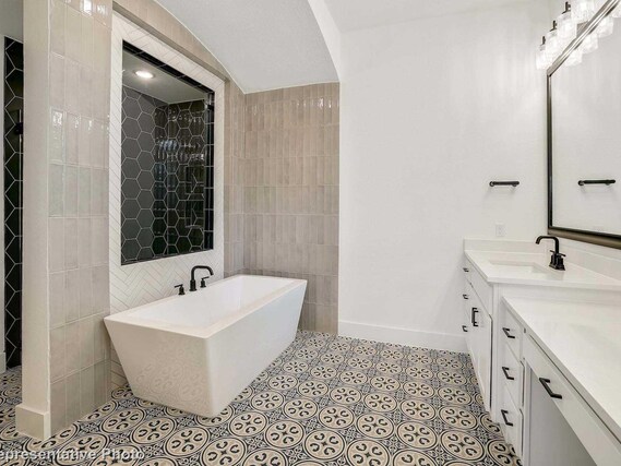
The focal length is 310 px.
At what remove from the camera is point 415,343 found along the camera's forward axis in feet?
8.93

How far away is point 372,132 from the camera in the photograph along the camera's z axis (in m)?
2.82

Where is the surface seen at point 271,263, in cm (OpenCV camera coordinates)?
(-40, 32, 321)

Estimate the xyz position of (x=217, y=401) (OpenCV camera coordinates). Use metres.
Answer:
(-0.52, 0.95, 1.77)

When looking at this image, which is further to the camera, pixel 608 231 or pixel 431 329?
pixel 431 329

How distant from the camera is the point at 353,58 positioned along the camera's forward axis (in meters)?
2.88

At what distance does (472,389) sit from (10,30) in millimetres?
4014

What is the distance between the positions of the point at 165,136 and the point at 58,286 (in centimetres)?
134

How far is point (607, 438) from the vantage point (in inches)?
26.0

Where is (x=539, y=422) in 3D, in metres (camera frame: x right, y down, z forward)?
(0.92, 0.76, 1.20)

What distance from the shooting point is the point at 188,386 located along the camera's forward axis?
1.75 m

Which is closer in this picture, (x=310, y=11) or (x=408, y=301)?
(x=310, y=11)

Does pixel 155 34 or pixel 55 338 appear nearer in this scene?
pixel 55 338

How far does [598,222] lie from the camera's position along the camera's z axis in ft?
5.31

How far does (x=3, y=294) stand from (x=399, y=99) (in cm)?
345

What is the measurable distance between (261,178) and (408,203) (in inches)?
58.8

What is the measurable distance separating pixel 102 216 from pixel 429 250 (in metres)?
2.43

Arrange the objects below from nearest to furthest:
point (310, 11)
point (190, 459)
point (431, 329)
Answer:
point (190, 459) → point (310, 11) → point (431, 329)

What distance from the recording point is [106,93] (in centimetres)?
190

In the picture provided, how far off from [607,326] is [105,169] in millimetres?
2581

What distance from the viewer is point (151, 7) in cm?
220

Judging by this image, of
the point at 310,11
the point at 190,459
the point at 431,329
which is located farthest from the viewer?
the point at 431,329

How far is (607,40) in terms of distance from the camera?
153cm
